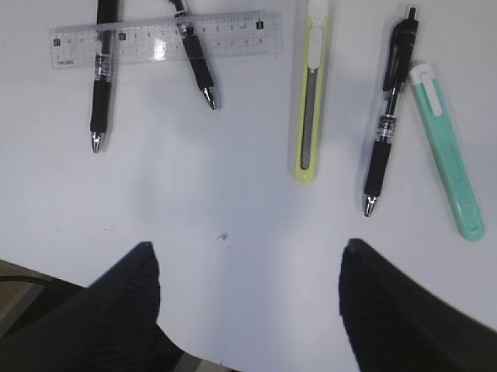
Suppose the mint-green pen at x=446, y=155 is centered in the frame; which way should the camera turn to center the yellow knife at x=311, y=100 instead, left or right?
Left.
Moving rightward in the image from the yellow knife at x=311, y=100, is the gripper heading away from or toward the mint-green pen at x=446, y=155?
Toward.
